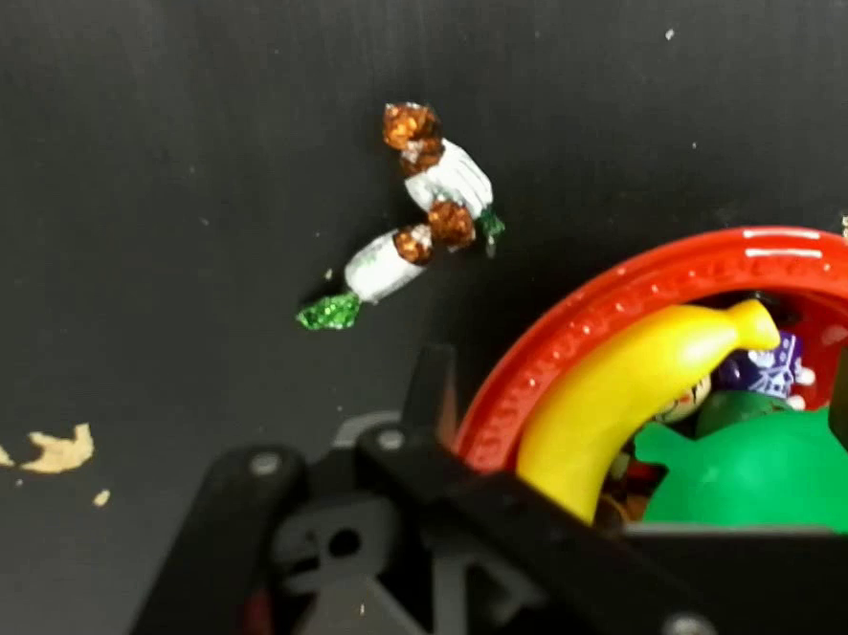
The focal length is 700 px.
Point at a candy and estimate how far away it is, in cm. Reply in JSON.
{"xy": [387, 263], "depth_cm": 21.3}
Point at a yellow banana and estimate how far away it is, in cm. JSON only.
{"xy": [659, 356], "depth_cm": 19.9}
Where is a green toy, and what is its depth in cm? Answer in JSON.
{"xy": [769, 473], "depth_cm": 18.2}
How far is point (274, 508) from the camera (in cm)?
9.7
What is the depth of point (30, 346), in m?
0.220
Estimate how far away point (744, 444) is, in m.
0.190
